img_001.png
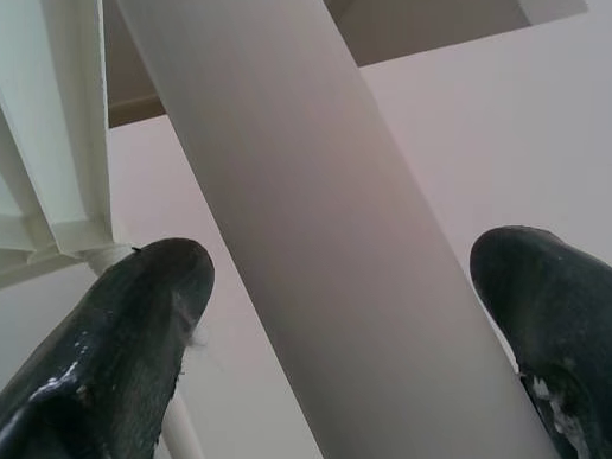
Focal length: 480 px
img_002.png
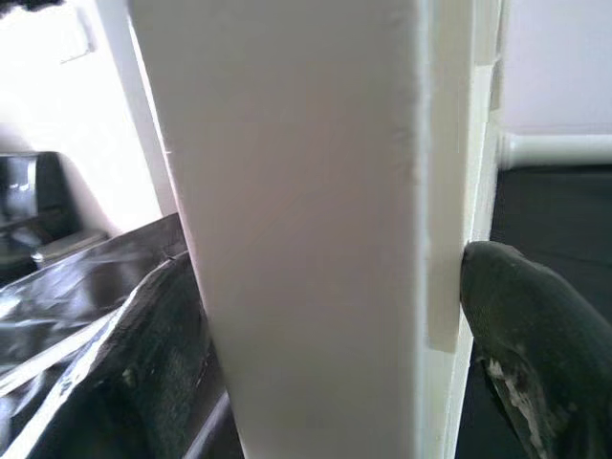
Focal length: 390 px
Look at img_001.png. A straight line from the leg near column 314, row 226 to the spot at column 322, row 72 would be 0.03 m long.
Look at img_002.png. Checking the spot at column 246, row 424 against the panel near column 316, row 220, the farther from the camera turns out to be the spot at column 246, row 424.
